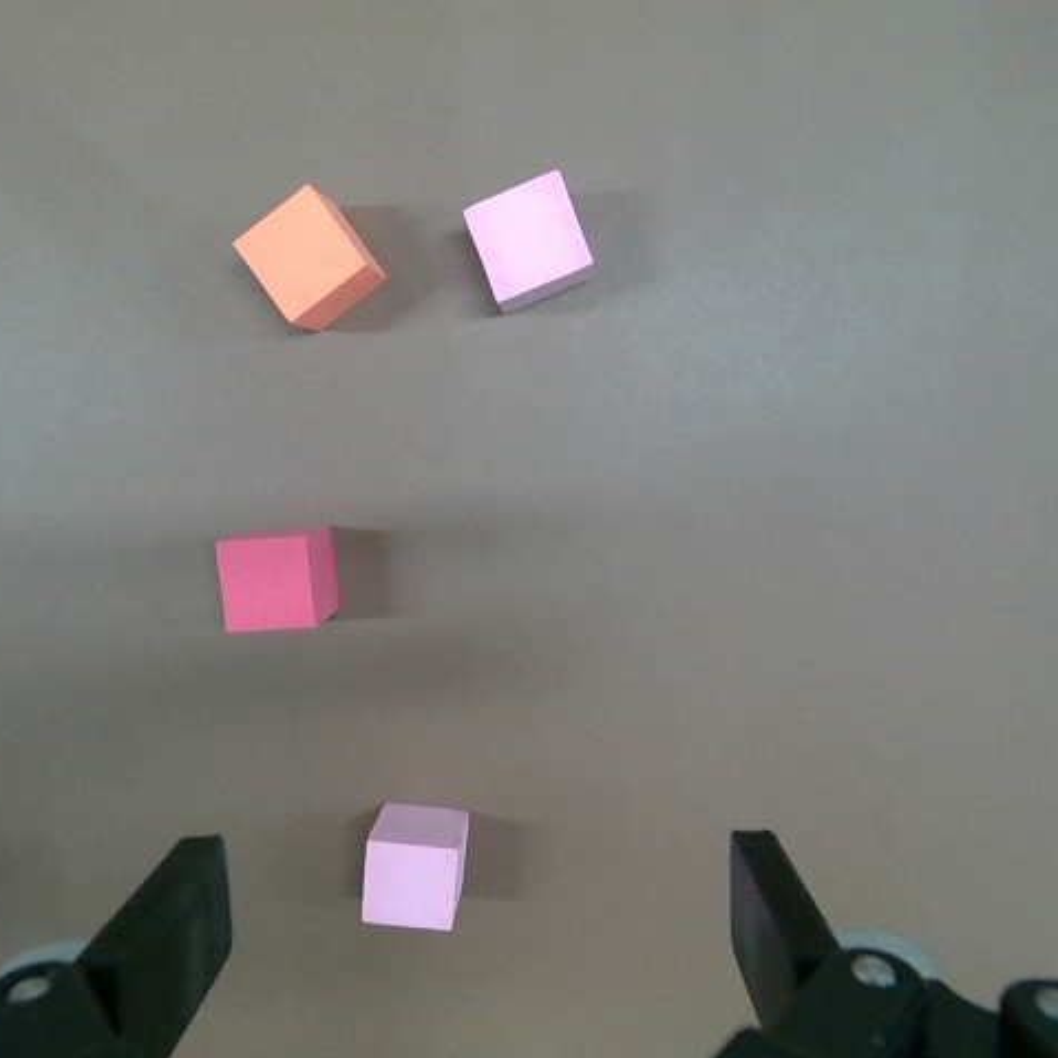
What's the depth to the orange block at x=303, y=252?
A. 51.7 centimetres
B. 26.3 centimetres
A
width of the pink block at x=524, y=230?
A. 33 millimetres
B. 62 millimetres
B
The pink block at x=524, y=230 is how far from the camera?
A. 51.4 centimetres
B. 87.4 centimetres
A
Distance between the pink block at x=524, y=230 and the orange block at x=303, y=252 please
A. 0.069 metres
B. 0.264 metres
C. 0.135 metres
C
